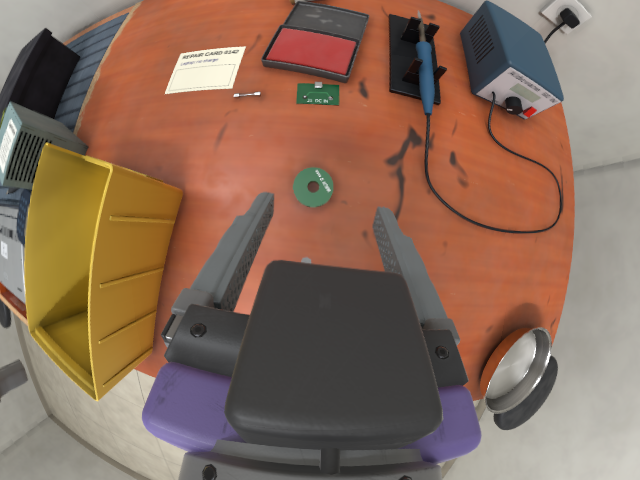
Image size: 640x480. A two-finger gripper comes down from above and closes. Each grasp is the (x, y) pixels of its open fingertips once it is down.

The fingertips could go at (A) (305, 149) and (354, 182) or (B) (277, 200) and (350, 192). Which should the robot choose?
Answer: B

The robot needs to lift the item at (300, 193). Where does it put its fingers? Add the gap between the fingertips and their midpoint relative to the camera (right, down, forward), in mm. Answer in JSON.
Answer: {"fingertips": [[283, 187], [342, 187]], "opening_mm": 62, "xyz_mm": [-8, -56, 252]}

